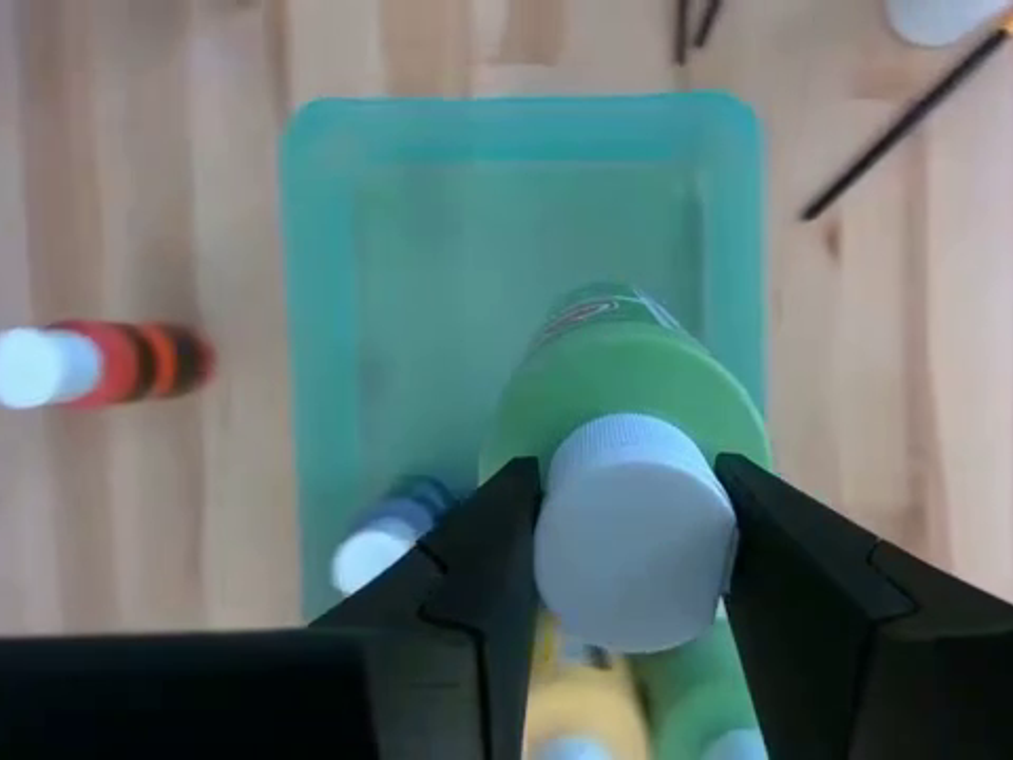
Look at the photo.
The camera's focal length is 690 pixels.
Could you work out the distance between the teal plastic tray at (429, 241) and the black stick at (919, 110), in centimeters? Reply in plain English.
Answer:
approx 24.4 centimetres
